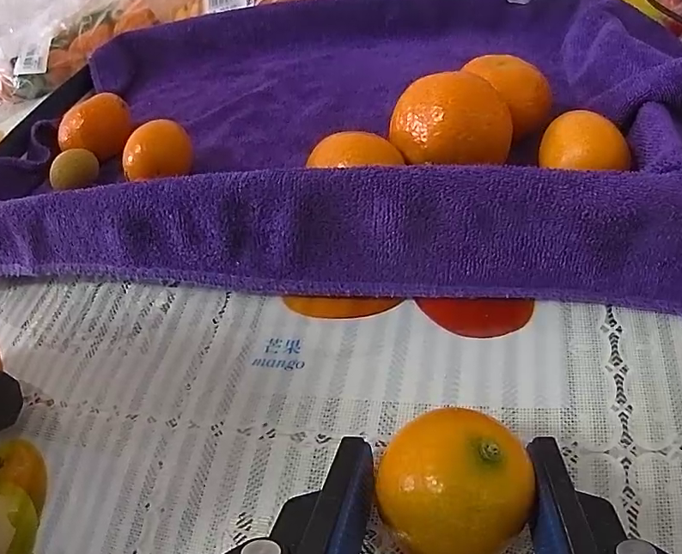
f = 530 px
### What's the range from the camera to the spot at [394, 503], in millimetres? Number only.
96

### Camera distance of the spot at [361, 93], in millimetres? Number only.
257

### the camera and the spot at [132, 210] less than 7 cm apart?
nope

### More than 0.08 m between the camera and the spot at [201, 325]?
yep

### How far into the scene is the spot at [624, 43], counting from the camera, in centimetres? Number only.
19.2

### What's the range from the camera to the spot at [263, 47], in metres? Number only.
0.323

